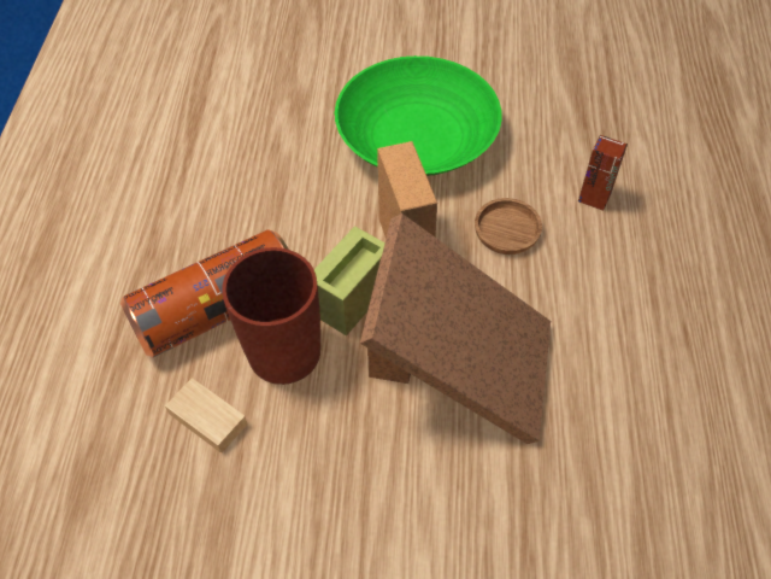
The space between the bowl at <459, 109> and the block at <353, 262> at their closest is 0.08 m.
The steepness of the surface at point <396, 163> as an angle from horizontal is 0 degrees.
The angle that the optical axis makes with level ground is 56 degrees.
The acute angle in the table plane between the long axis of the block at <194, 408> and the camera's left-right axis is 36 degrees.
